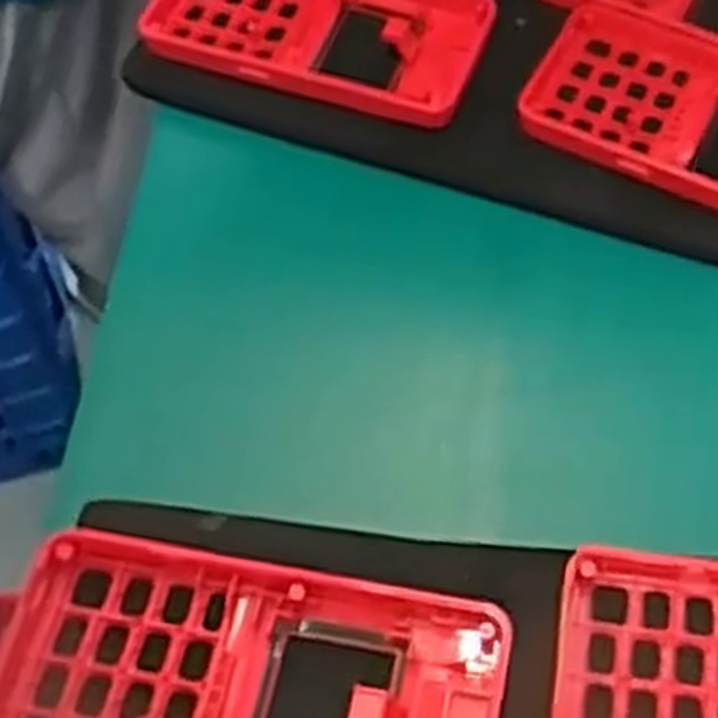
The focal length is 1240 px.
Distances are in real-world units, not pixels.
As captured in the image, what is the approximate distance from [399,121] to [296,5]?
2.79 inches

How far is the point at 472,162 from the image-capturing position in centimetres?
43.8

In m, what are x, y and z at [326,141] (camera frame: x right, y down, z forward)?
(-0.011, -0.079, 0.447)

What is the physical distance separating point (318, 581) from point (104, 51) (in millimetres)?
561

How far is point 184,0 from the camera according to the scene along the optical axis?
18.69 inches

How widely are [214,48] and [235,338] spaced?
651 mm

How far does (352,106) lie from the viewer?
17.40 inches

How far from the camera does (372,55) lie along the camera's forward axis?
0.45m

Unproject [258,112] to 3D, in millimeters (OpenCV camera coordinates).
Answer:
(-35, -89, 444)

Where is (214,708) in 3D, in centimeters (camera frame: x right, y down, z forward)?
(-3.4, 8.5, 31.4)

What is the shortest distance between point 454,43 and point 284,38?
64 mm

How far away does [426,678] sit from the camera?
316mm

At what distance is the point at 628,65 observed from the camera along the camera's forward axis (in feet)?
1.47

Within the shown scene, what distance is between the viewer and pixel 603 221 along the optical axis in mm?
430

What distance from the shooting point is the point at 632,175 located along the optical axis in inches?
16.70

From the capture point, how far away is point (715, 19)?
47.1cm
